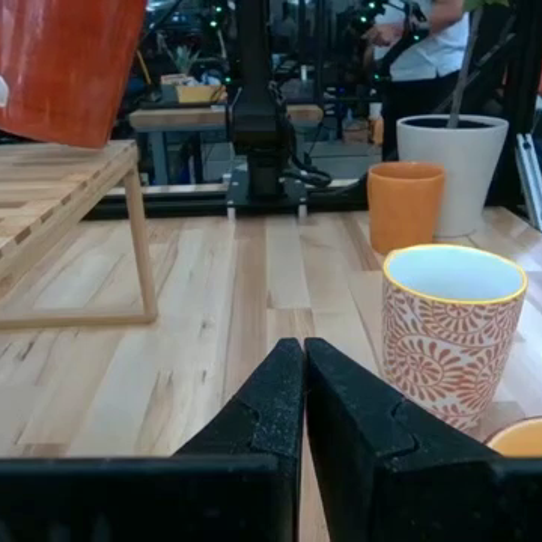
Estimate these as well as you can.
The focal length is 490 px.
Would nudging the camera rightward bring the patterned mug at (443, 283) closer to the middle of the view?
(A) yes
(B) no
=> A
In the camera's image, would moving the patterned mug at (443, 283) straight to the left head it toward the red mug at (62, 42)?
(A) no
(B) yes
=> B
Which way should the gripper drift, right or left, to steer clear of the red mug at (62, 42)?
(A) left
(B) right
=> B
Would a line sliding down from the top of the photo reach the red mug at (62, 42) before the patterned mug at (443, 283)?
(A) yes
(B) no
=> A
